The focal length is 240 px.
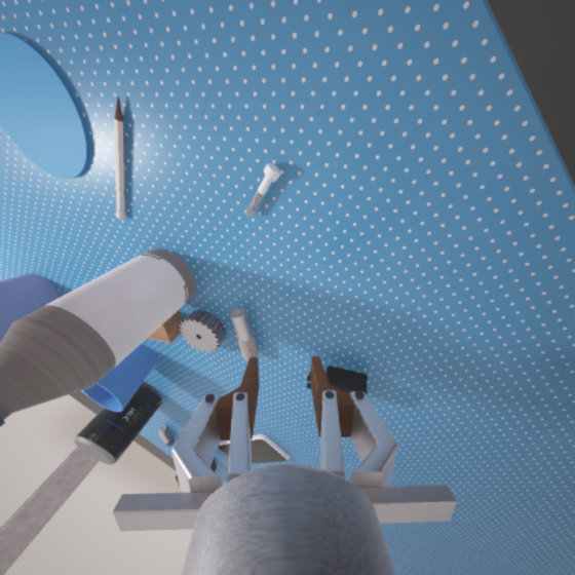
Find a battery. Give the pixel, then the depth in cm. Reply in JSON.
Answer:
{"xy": [243, 333], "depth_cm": 25.9}

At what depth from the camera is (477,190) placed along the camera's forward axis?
0.148 metres

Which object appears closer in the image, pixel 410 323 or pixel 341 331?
pixel 410 323

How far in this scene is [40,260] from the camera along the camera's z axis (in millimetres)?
332

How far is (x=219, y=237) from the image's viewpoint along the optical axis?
0.223m

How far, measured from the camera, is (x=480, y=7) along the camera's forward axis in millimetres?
112

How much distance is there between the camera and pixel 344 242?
0.190 meters

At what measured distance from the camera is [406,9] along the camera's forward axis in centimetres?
11.9

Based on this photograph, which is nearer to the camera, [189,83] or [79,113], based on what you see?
[189,83]

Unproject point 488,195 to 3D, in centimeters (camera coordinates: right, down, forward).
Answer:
(12.4, -5.7, 14.8)

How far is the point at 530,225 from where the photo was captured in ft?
0.489

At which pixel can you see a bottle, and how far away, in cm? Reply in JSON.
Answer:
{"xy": [89, 330], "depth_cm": 16.8}

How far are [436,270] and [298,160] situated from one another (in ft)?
0.428

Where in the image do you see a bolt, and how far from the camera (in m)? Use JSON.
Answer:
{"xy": [271, 174], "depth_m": 0.168}

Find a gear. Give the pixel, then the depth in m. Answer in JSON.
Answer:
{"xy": [202, 331], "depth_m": 0.275}

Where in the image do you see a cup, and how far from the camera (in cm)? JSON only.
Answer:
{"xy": [123, 379], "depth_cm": 32.3}

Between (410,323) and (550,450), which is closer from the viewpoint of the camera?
(410,323)

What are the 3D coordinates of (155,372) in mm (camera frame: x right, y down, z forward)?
(-225, 144, 407)

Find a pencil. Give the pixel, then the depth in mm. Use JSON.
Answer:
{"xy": [119, 160], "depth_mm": 205}

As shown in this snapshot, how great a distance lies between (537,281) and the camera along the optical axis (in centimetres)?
16.4

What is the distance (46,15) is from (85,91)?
0.043 meters

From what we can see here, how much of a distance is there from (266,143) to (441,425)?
0.332m

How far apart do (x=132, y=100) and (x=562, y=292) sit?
13.27 inches
